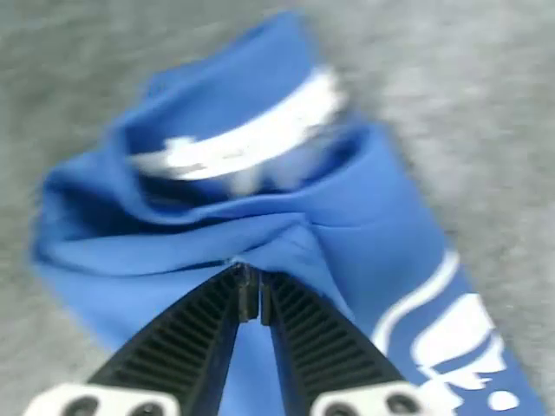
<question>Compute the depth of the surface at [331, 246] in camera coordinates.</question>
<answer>about 12.2 centimeters</answer>
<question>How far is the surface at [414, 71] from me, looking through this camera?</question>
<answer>about 11.7 centimeters</answer>
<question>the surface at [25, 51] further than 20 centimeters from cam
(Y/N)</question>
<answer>N</answer>
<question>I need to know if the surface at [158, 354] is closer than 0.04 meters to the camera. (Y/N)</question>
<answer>N</answer>
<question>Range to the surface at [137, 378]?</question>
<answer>about 7.9 centimeters</answer>
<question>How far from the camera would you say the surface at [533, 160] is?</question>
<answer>about 12.9 centimeters</answer>
